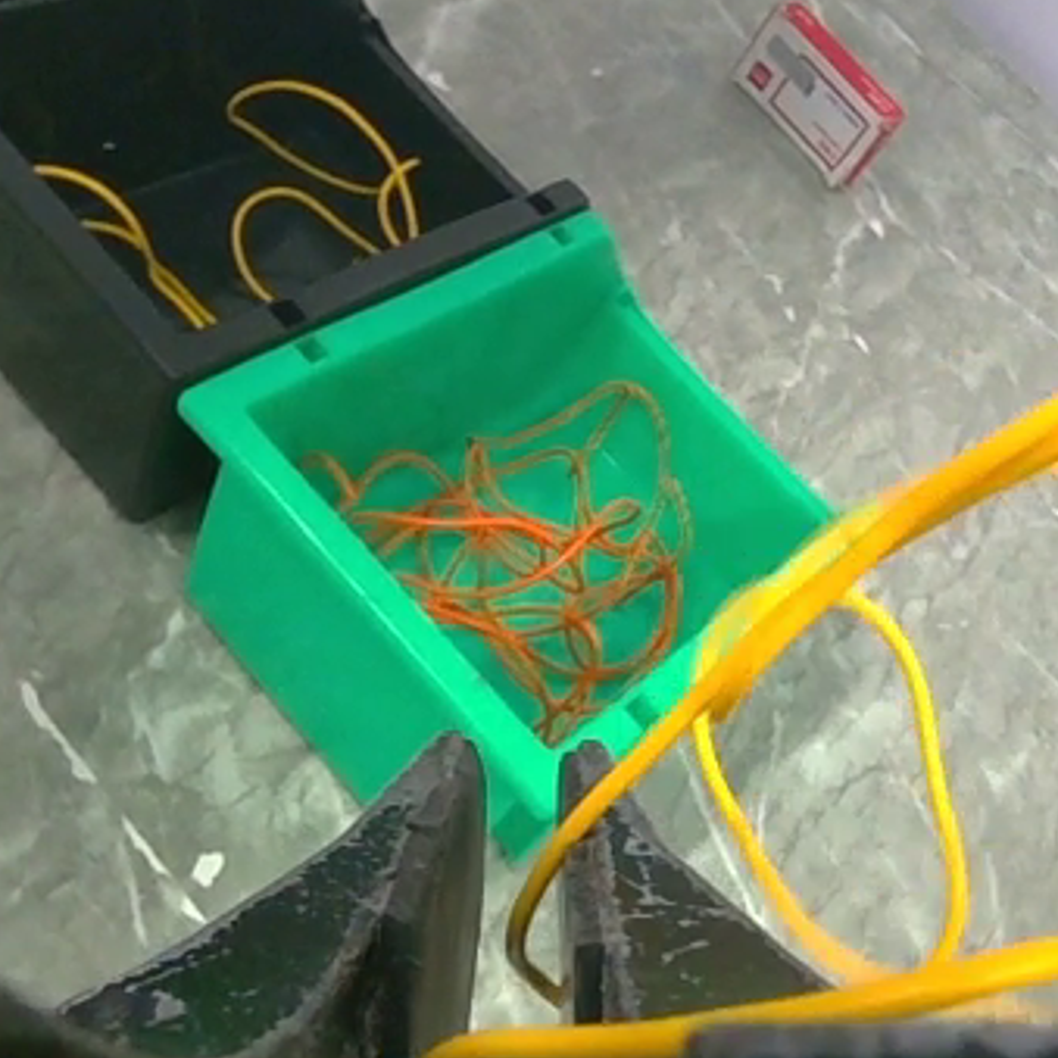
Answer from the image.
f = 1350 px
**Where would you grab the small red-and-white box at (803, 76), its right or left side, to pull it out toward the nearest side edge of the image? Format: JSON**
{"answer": "right"}

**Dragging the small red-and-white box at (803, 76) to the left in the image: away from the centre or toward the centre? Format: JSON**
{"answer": "toward the centre"}

